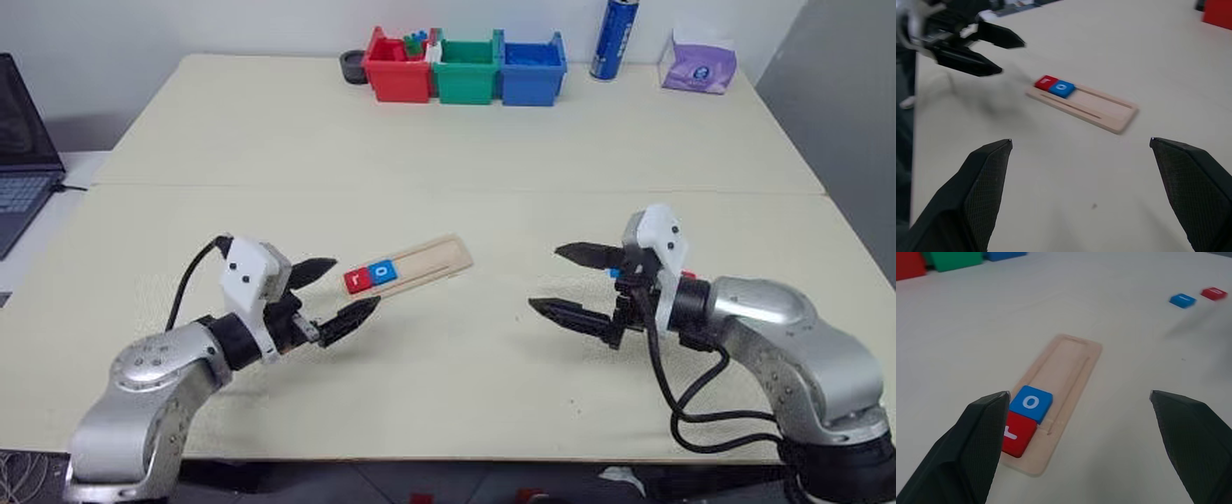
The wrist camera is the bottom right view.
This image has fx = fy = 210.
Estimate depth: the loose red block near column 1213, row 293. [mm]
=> Approx. 351 millimetres.
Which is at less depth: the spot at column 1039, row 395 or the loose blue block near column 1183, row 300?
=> The spot at column 1039, row 395.
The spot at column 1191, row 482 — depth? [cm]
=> Approx. 7.3 centimetres.
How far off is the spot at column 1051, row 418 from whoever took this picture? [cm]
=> Approx. 17.4 centimetres.
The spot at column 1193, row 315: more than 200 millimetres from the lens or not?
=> Yes.
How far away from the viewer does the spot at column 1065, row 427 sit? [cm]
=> Approx. 17.1 centimetres.
